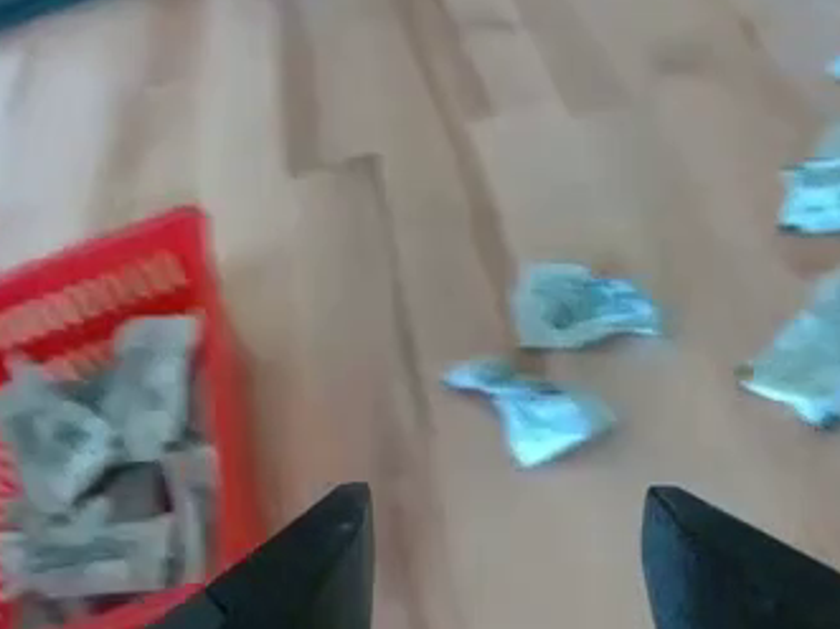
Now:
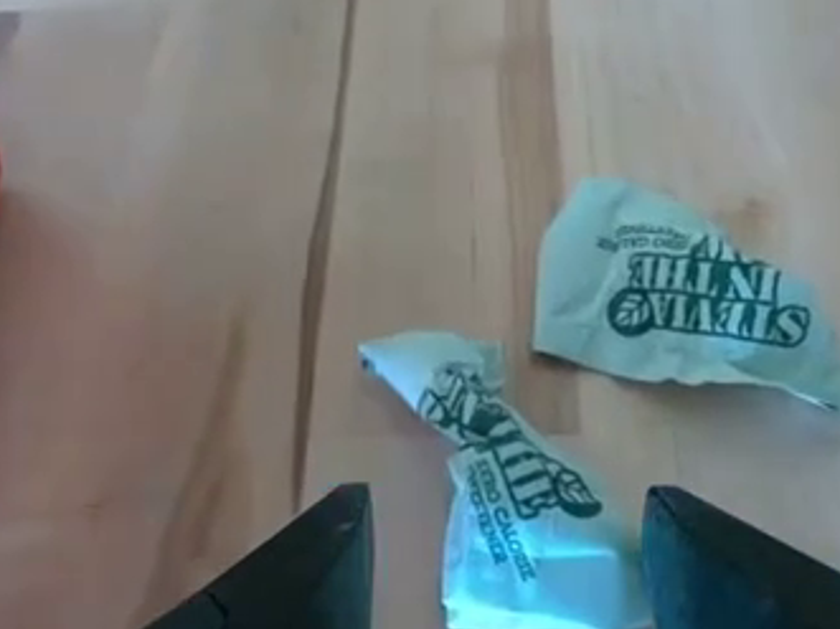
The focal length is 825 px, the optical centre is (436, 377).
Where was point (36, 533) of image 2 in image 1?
[319, 486]
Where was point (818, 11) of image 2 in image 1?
[626, 150]
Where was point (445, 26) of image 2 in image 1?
[436, 210]
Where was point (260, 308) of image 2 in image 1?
[387, 367]
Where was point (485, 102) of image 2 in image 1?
[468, 243]
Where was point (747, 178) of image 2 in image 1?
[606, 243]
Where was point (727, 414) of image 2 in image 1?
[617, 350]
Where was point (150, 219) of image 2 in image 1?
[319, 343]
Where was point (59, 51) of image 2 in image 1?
[240, 277]
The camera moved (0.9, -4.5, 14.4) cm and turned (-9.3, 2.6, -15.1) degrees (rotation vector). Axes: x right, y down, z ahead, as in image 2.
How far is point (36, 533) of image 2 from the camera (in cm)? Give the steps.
In image 1: (319, 486)
Lens distortion: small
Without the rotation = (319, 486) rotated by (9.3, -2.6, 15.1) degrees = (275, 314)
Shift in x = 275 − 36 = 239 px
Pixels from centre = 275 − 436 = -161 px
Depth = (focal length × move right − pixels from centre × move ahead) ÷ shift = (825 × 0.9 − (-161) × 14.4) ÷ 239 = (742.5 − (-2318.4)) ÷ 239 = 3060.9 ÷ 239 = 12.8 cm
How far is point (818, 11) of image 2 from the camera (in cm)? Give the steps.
In image 1: (626, 150)
Lens distortion: small
Without the rotation = (626, 150) rotated by (9.3, -2.6, 15.1) degrees = (669, 60)
Shift in x = 669 − 818 = -149 px
Pixels from centre = 669 − 436 = 233 px
Depth = (focal length × move right − pixels from centre × move ahead) ÷ shift = (825 × 0.9 − 233 × 14.4) ÷ (-149) = (742.5 − 3355.2) ÷ (-149) = -2612.7 ÷ (-149) = 17.5 cm
